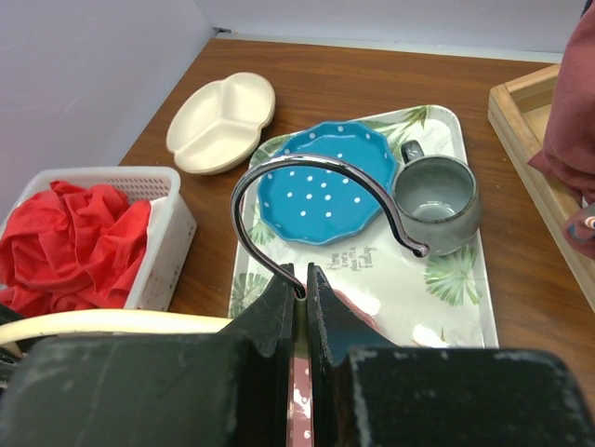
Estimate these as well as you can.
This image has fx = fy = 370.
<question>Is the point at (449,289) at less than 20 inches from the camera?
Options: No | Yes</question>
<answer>Yes</answer>
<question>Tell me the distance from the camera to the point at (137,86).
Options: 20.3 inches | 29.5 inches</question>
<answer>29.5 inches</answer>
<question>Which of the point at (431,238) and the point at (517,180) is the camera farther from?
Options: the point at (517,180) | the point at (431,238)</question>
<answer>the point at (517,180)</answer>
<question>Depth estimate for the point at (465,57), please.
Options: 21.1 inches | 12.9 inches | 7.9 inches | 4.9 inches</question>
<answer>21.1 inches</answer>
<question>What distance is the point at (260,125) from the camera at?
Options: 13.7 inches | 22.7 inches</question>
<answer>22.7 inches</answer>
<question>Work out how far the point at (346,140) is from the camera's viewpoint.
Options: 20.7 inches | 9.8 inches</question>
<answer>20.7 inches</answer>
